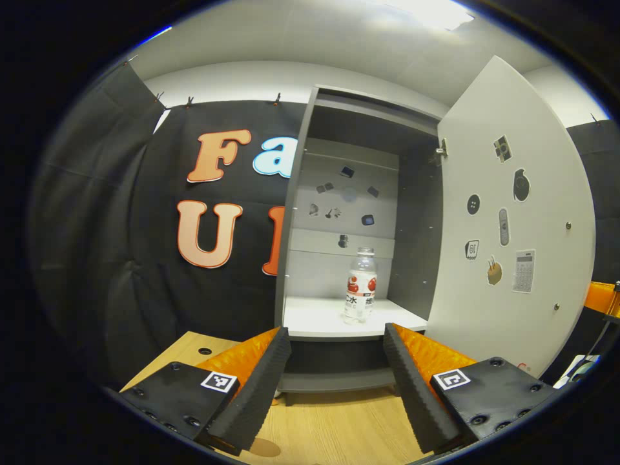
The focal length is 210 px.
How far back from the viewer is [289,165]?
906 mm

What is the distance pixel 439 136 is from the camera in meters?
0.443

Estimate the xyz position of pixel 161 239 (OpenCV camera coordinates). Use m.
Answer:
(-0.724, 0.034, 0.813)

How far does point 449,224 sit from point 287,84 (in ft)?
4.057

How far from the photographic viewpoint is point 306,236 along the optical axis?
68.2 centimetres

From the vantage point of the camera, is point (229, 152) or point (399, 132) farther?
point (229, 152)

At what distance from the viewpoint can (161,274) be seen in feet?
2.632

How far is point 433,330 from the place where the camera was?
1.225 feet

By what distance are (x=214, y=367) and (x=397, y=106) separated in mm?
666

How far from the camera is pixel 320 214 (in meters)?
0.699

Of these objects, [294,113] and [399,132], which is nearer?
[399,132]

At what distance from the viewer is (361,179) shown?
72.5cm

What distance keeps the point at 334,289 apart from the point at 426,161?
569 millimetres

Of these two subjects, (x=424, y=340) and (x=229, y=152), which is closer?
(x=424, y=340)

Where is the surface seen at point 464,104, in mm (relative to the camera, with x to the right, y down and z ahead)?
(374, -377, 312)

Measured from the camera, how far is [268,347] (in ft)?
0.386

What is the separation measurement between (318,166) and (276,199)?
26.7 cm

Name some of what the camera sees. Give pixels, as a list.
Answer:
- wooden tabletop (335, 429)
